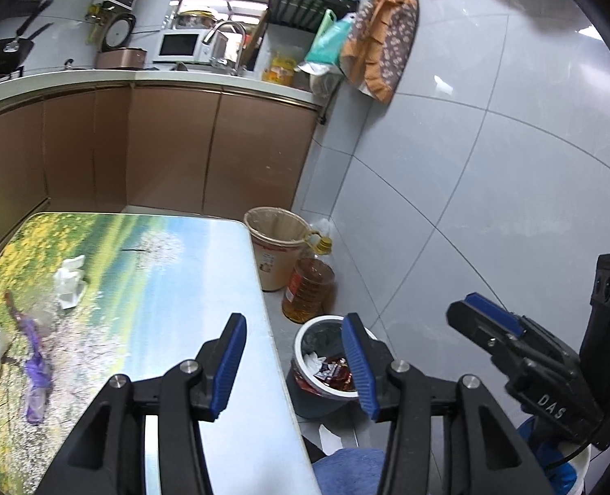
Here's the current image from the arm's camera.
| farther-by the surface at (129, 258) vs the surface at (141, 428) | 12.0 in |
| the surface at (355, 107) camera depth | 34.2 in |
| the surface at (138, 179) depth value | 40.8 in |
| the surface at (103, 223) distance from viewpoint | 15.8 in |
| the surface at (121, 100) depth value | 28.5 in |
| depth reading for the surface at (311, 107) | 39.6 in |
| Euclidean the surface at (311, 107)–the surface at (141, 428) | 46.5 in |
